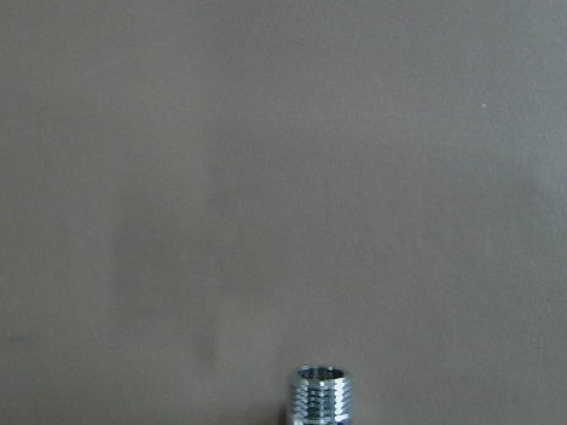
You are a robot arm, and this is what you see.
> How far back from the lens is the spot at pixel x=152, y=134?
~20.9 cm
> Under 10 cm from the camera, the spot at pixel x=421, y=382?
no
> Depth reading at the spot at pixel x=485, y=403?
~20.3 cm
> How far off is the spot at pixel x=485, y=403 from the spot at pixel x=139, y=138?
~16.0 cm
